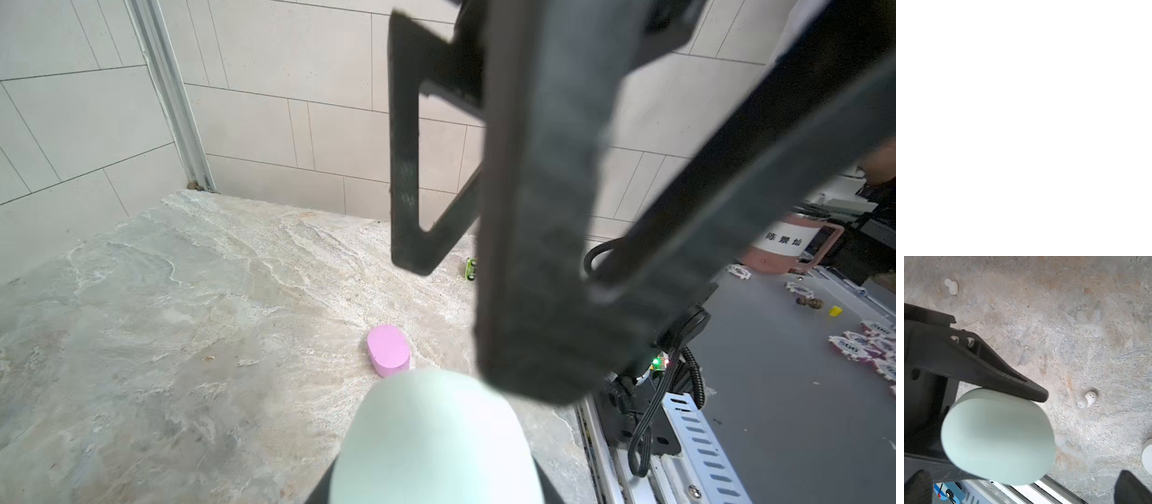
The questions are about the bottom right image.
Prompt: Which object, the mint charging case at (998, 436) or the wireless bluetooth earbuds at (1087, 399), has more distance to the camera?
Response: The wireless bluetooth earbuds lies farther out.

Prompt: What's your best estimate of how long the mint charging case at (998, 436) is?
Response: Around 5.8 cm, longest side.

